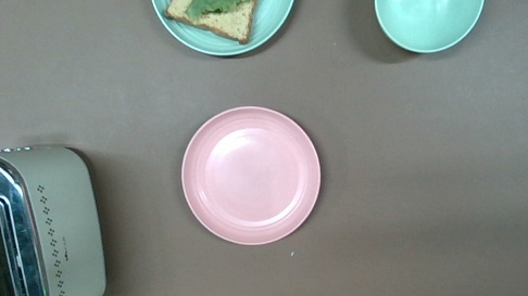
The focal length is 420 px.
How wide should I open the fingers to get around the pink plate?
20.1 cm

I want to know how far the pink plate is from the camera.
62.0 cm

